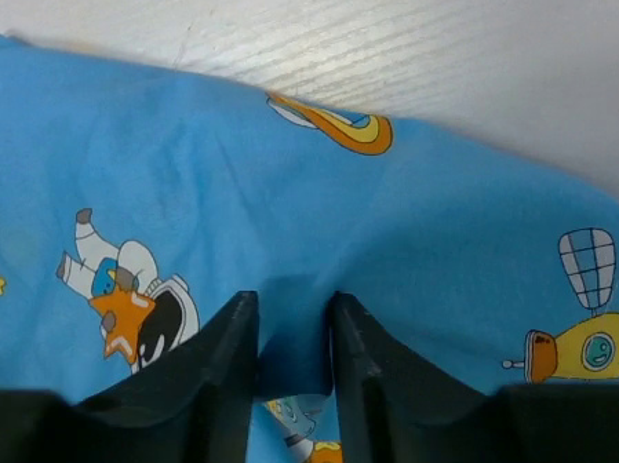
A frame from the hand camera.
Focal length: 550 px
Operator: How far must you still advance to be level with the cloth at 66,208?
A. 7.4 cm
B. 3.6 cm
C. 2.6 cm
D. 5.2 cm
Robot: D
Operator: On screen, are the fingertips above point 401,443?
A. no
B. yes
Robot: B
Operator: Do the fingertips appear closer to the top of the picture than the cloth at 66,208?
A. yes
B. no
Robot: B
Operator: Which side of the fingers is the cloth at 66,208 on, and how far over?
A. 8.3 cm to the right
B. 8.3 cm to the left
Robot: B
